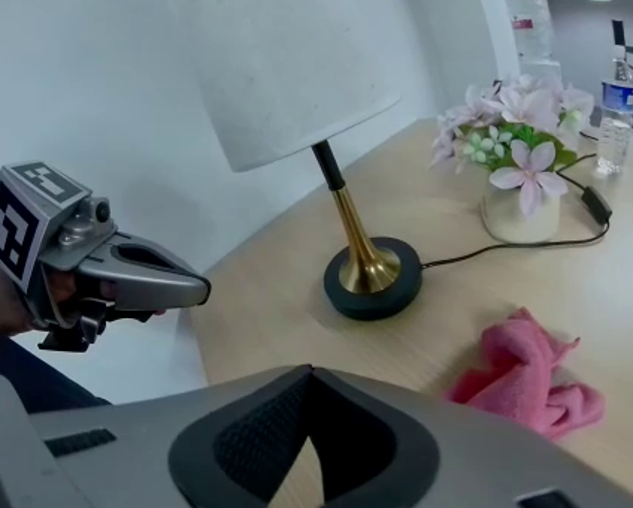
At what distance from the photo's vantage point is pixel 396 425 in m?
0.058

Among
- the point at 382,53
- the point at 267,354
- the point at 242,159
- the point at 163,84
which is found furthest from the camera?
the point at 382,53

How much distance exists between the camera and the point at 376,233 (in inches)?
14.77

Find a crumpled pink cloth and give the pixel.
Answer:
[529,377]

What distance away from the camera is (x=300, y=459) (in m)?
0.169

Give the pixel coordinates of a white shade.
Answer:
(272,30)

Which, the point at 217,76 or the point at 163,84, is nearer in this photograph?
the point at 217,76

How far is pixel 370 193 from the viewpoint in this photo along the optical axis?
48.7cm

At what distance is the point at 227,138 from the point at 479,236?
0.329 meters

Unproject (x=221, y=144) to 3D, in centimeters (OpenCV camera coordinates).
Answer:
(-6.8, -7.9, 14.6)

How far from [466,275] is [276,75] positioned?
0.280 metres

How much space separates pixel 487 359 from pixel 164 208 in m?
0.605

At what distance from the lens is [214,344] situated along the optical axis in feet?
1.085

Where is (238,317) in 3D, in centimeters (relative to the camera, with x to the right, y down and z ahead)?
(-13.0, 10.6, 35.6)

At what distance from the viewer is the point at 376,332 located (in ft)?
0.805

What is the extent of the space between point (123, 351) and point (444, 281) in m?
0.742

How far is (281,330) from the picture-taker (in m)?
0.302

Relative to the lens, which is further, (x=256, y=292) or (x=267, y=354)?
(x=256, y=292)

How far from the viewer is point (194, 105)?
0.408 m
